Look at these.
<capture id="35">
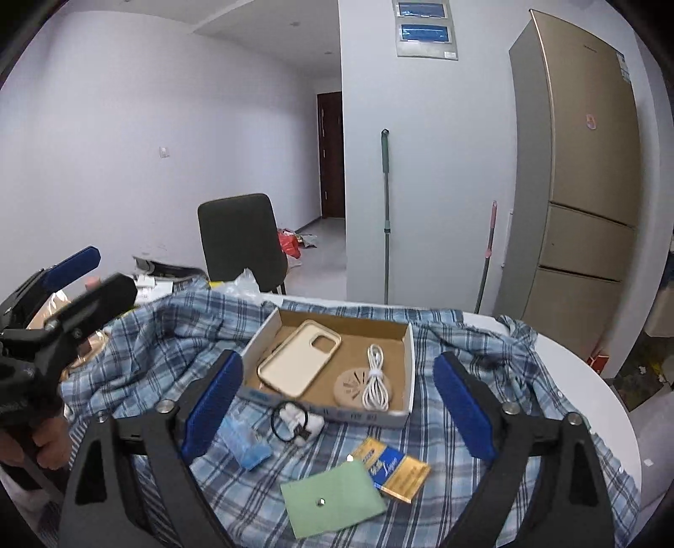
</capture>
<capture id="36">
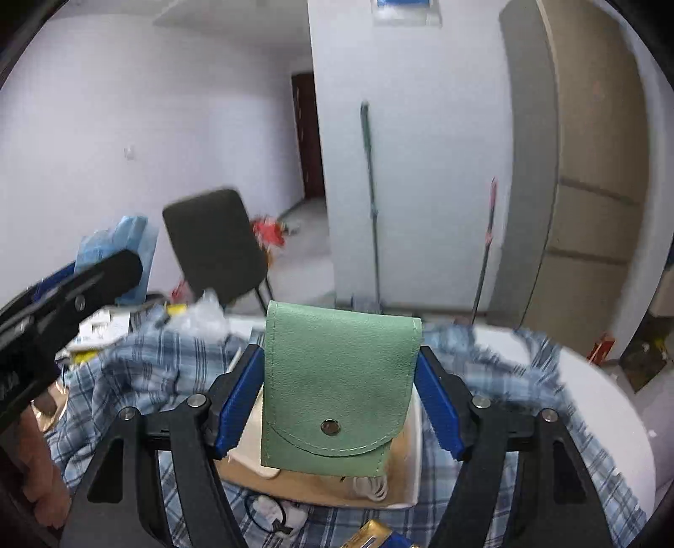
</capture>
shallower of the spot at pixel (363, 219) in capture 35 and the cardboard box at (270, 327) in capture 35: cardboard box at (270, 327) in capture 35
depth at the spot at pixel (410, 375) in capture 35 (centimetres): 32.4
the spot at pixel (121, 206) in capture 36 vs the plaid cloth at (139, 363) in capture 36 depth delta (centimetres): 91.7
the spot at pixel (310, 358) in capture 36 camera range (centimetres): 10.8
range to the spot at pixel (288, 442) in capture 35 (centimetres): 26.7
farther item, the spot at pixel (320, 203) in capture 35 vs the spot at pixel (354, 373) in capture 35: spot at pixel (320, 203) in capture 35
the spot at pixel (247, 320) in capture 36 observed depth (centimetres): 47.1
